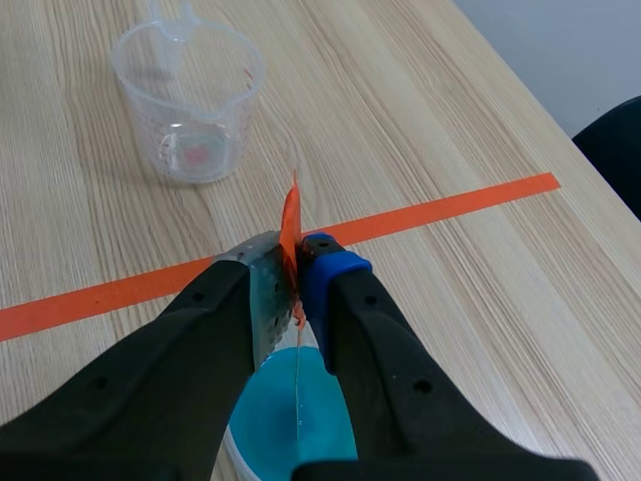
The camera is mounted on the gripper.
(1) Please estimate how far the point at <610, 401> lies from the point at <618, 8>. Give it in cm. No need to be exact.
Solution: 77 centimetres.
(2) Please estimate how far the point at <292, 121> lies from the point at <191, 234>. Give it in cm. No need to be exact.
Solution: 15 centimetres.
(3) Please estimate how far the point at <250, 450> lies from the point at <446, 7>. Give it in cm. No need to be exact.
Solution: 56 centimetres.
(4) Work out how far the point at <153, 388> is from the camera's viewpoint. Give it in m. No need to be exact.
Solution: 0.07 metres.
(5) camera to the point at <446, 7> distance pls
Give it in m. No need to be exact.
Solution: 0.56 metres.
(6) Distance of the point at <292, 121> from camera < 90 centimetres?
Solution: Yes.
